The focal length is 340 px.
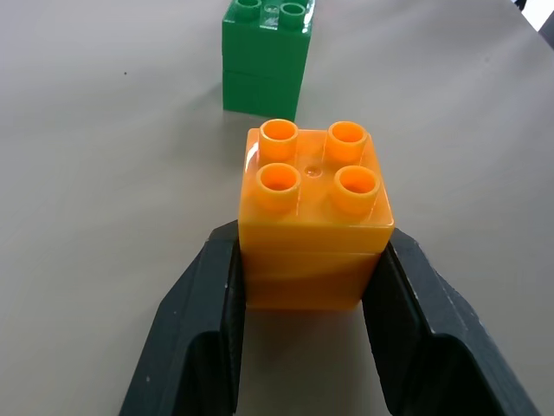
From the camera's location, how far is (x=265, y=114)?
0.148 metres

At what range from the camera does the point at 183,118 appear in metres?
0.142

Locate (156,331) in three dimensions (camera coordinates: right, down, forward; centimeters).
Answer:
(-2.2, 2.2, 6.1)

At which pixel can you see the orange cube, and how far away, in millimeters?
(310, 216), 71 millimeters

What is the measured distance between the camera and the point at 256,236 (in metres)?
0.072

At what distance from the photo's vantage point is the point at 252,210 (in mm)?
72

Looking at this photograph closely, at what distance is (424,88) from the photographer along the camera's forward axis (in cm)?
16.2

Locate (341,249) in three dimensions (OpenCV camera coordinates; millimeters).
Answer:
(14, 9, 75)

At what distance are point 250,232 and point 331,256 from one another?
19 millimetres

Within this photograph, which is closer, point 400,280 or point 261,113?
point 400,280

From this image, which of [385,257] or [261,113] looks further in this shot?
[261,113]

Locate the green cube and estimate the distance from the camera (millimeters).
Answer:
(264,61), 130 millimeters

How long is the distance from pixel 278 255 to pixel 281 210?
0.038ft

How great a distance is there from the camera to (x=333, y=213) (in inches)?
2.83

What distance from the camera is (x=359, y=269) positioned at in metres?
0.080

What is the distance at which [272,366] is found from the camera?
0.076 metres

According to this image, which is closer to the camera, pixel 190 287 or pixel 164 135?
pixel 190 287

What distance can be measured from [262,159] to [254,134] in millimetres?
16

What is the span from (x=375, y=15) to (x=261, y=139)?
17.1 cm
